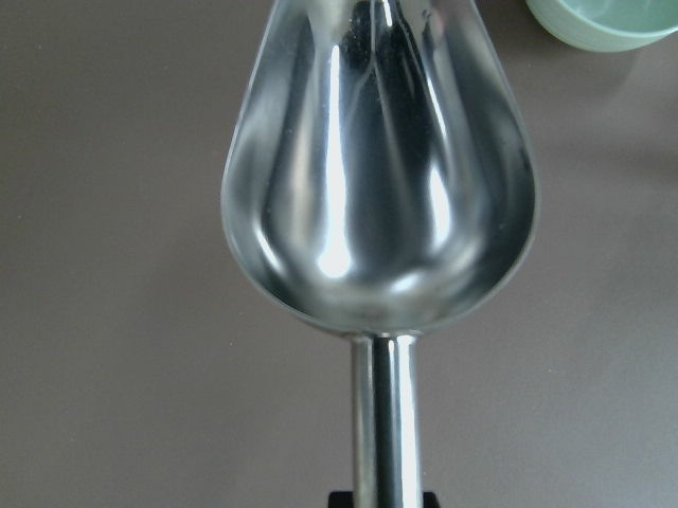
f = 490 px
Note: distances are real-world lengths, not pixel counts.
The distance separating the point at column 583, row 109 and the point at column 132, row 49 is roughly 12.2 in.
The distance separating the point at column 172, row 283 and the point at column 480, row 393 is roughly 8.1 in.
The distance separating the point at column 635, row 67 and the point at column 199, row 135 is roughly 12.0 in.
The camera is separated from the point at column 480, row 393 by 12.0 in.
